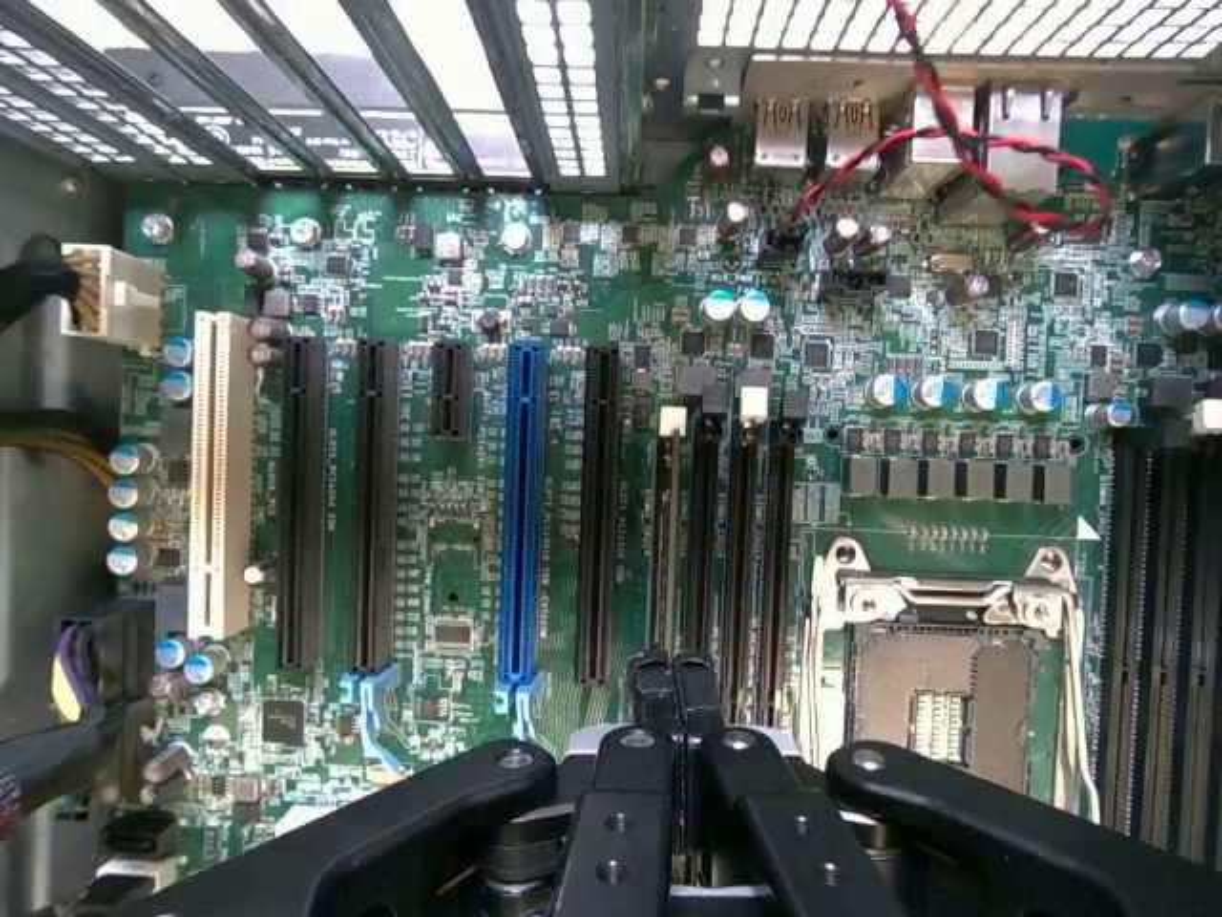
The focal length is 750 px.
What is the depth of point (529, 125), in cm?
16.2
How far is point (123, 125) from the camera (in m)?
0.171
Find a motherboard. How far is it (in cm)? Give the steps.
Position in the image: (489, 447)
Opposite edges: (112, 525), (1111, 464)
Size in pixels = √((1111 − 112)² + (525 − 464)²) = 1001 px
Physical size ≈ 27.2 cm
Distance from the camera = focal length × physical size / size in pixels = 750 × 27.2 / 1001 = 20.4 cm
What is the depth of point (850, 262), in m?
0.202
